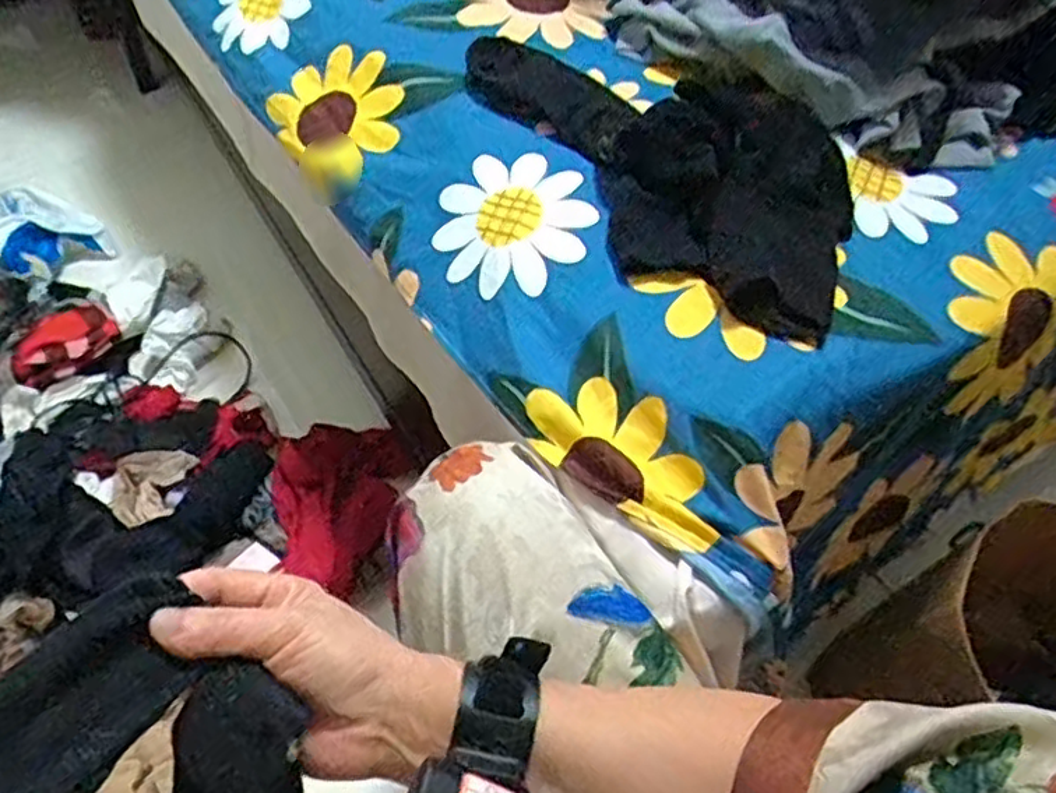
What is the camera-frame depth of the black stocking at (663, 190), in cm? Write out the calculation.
Edge pixels: (465, 82), (849, 239)
Real span across the view ≈ 31.8 cm
Span in the image = √((849 - 465)² + (239 - 82)²) = 415 px
Focal length ≈ 810 px
Distance = focal length × real span / span in the image = 810 × 31.8 / 415 = 62.1 cm
